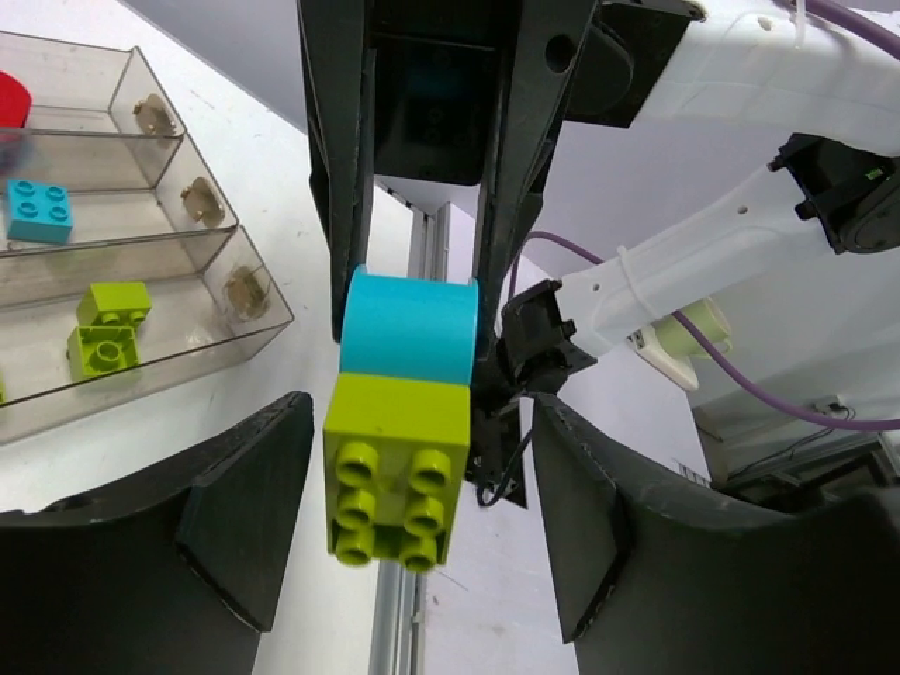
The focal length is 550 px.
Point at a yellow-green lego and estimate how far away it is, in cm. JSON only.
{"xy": [394, 471], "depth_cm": 12.1}
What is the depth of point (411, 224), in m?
0.671
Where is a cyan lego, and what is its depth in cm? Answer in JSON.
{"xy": [38, 211], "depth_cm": 34.1}
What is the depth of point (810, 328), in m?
1.110
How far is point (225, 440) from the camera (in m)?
0.105
